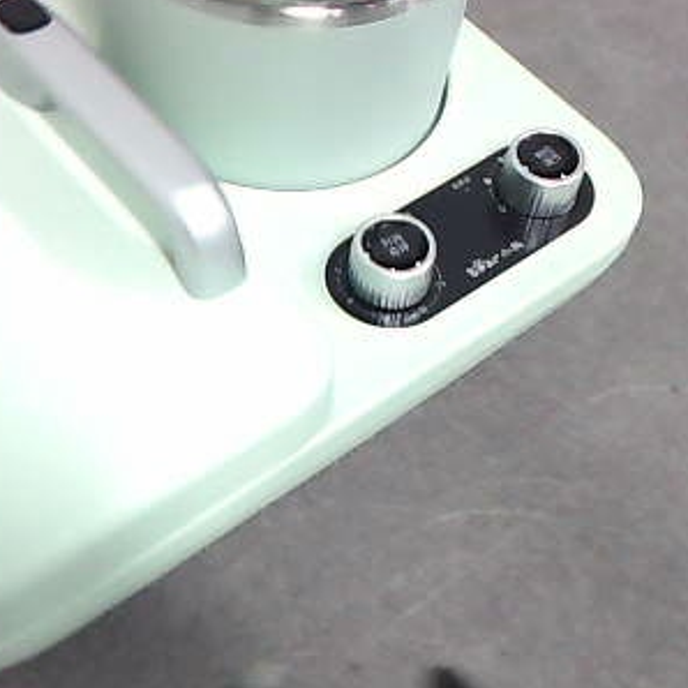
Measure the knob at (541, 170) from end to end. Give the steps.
Physical size ≈ 3.7 cm
Endpoints: (541, 130), (541, 215)
Size in the image = 215 - 130 = 85 px
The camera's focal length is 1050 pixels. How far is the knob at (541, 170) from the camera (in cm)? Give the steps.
Depth = focal length × physical size / size in the image = 1050 × 3.7 / 85 = 45.7 cm
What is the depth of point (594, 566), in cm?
42.7
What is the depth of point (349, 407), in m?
0.38
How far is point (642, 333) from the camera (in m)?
0.49
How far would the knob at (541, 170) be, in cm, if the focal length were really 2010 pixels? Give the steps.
Depth = focal length × physical size / size in the image = 2010 × 3.7 / 85 = 87.5 cm
